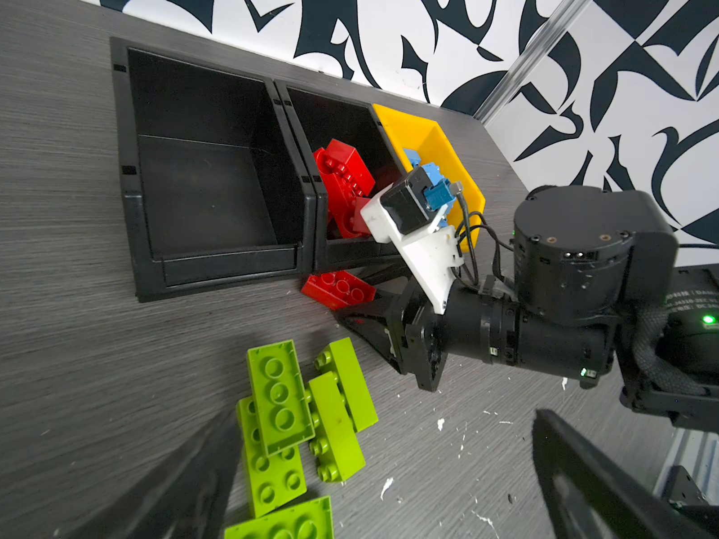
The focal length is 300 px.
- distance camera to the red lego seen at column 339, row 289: 29 cm
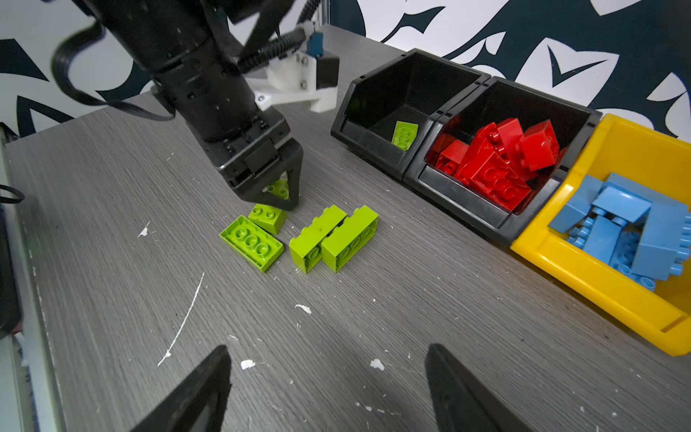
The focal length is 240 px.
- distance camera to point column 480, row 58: 50 cm
